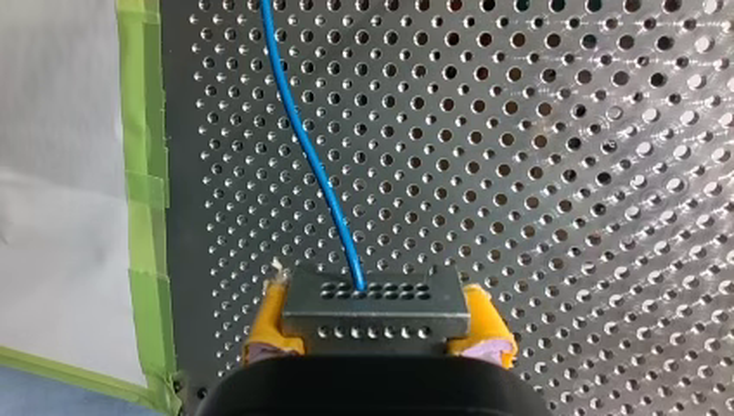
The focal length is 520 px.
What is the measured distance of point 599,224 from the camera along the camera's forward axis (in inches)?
12.76

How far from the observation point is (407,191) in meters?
0.359

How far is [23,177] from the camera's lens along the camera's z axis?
0.482m

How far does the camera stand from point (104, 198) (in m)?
0.450

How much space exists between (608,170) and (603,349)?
11.8 centimetres

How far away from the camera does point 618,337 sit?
33.8 centimetres

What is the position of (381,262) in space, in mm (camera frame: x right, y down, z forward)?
(9, 30, 383)

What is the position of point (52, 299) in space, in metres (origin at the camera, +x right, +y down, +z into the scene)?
(-0.307, 0.074, 0.509)

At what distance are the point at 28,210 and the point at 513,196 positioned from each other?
44.0cm

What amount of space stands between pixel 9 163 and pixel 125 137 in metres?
0.151

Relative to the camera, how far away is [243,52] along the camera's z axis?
37.3 cm

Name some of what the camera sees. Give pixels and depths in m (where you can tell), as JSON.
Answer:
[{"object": "perforated table", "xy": [537, 174], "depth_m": 0.331}, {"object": "flat grey perforated connector", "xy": [373, 305]}, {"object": "thin blue cable", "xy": [305, 144]}]

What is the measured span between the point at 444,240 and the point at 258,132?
0.156 m

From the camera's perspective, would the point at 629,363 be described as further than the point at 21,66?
No

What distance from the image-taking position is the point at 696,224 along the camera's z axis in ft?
1.006

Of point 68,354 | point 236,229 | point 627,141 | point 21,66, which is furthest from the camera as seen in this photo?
point 68,354

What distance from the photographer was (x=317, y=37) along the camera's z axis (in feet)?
1.149

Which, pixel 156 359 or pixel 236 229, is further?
pixel 156 359
